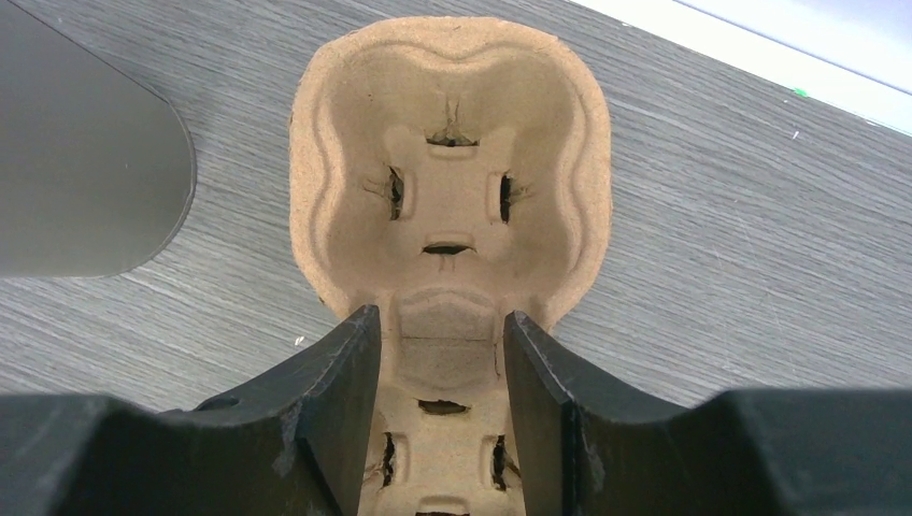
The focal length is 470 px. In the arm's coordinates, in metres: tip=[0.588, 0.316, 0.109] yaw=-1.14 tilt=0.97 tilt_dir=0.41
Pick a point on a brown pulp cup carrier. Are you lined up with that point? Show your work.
Brown pulp cup carrier: at (451, 126)
Spot straight below the gripper: (440, 320)
Error right in the picture ≈ 0.004 m
Error up in the picture ≈ 0.076 m
Picture right, in the arm's axes = (cos(yaw), sin(yaw)) = (cos(-1.14), sin(-1.14)) = (0.418, -0.909)
Picture up, in the arm's axes = (-sin(yaw), cos(yaw)) = (0.909, 0.418)
Move = error right · picture right + error up · picture up = 0.004 · (0.418, -0.909) + 0.076 · (0.909, 0.418) = (0.071, 0.028) m
New position = tip + move = (0.588, 0.316) + (0.071, 0.028) = (0.659, 0.344) m
Distance to move = √(0.071² + 0.028²) = 0.076 m
Lined up (within 0.02 m)? 0.076 ≥ 0.02, so no
